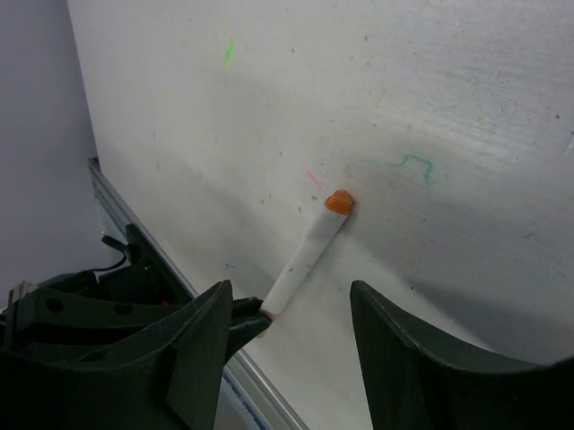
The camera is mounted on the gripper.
1. the long white plastic pen barrel how wide
Report lengths in centimeters.
1.3
